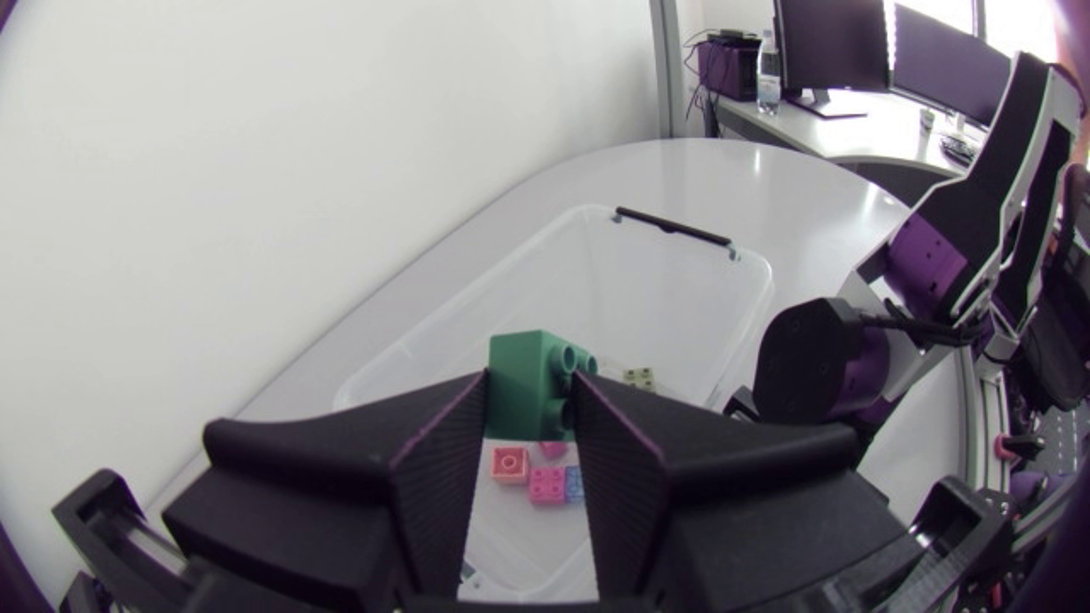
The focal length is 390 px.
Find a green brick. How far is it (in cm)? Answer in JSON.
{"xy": [535, 360], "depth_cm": 10.1}
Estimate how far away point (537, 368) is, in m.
0.101
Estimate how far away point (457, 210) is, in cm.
72.7
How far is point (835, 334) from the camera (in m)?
0.125
